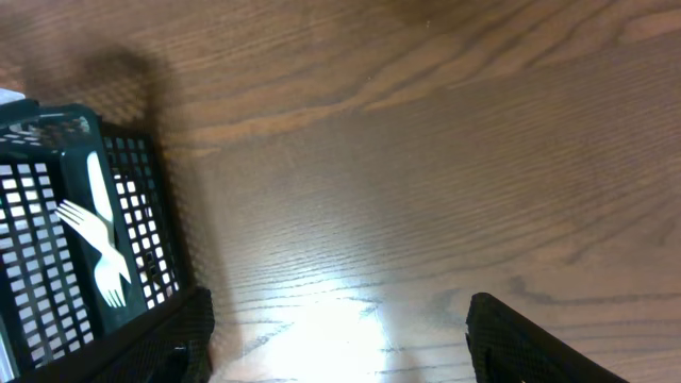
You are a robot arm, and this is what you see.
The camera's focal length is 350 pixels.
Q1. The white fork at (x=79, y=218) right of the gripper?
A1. No

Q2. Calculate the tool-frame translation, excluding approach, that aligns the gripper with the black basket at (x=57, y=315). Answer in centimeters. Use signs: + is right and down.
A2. (-25.8, 16.4)

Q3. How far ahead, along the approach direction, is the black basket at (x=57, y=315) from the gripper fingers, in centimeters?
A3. 16.4

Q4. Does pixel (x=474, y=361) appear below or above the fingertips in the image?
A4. Below

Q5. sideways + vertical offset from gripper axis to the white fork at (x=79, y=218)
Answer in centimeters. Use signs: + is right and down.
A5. (-25.1, 9.1)

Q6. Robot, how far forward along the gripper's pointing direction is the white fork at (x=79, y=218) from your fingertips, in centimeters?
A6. 21.6

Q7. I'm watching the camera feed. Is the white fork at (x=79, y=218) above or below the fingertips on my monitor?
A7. Above

